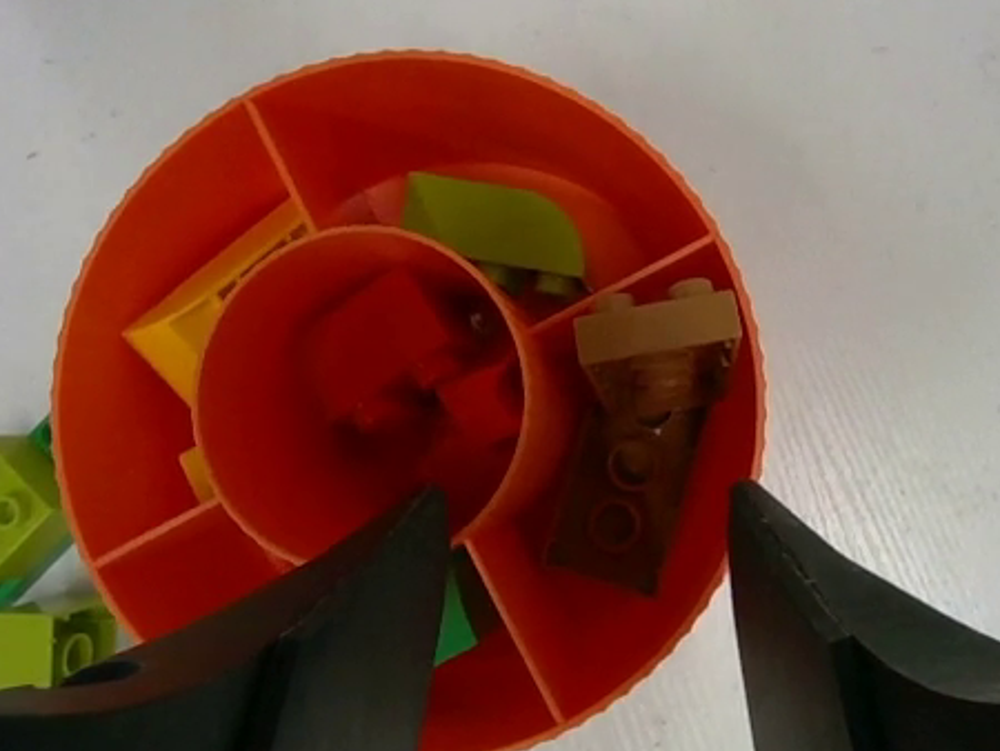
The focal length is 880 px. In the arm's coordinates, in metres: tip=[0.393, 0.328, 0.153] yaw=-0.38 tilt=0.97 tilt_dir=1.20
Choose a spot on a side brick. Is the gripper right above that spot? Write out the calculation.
Side brick: at (636, 441)
Spot straight below the gripper: (598, 496)
Gap right in the image ~ 0.009 m
Gap up in the image ~ 0.013 m
Image right, in the arm's axes = (cos(yaw), sin(yaw)) = (cos(-0.38), sin(-0.38)) = (0.929, -0.371)
Image up, in the arm's axes = (-sin(yaw), cos(yaw)) = (0.371, 0.929)
Move = gap right * image right + gap up * image up = 0.009 * (0.929, -0.371) + 0.013 * (0.371, 0.929) = (0.013, 0.009) m
Goal = tip + move = (0.393, 0.328) + (0.013, 0.009) = (0.406, 0.337) m
Distance to move = sqrt(0.013**2 + 0.009**2) = 0.016 m
Lined up (within 0.02 m)? 0.016 < 0.02, so yes
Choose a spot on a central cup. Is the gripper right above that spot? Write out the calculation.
Central cup: at (270, 456)
Spot straight below the gripper: (598, 496)
Gap right in the image ~ -0.064 m
Gap up in the image ~ 0.009 m
Image right, in the arm's axes = (cos(yaw), sin(yaw)) = (cos(-0.38), sin(-0.38)) = (0.929, -0.371)
Image up, in the arm's axes = (-sin(yaw), cos(yaw)) = (0.371, 0.929)
Move = gap right * image right + gap up * image up = -0.064 * (0.929, -0.371) + 0.009 * (0.371, 0.929) = (-0.056, 0.032) m
Goal = tip + move = (0.393, 0.328) + (-0.056, 0.032) = (0.337, 0.360) m
Distance to move = sqrt((-0.056)**2 + 0.032**2) = 0.064 m
Lined up (within 0.02 m)? 0.064 >= 0.02, so no
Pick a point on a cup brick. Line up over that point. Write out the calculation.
Cup brick: at (381, 363)
Spot straight below the gripper: (598, 496)
Gap right in the image ~ -0.045 m
Gap up in the image ~ 0.028 m
Image right, in the arm's axes = (cos(yaw), sin(yaw)) = (cos(-0.38), sin(-0.38)) = (0.929, -0.371)
Image up, in the arm's axes = (-sin(yaw), cos(yaw)) = (0.371, 0.929)
Move = gap right * image right + gap up * image up = -0.045 * (0.929, -0.371) + 0.028 * (0.371, 0.929) = (-0.031, 0.043) m
Goal = tip + move = (0.393, 0.328) + (-0.031, 0.043) = (0.362, 0.371) m
Distance to move = sqrt((-0.031)**2 + 0.043**2) = 0.053 m
Lined up before the move (within 0.02 m)? 0.053 >= 0.02, so no
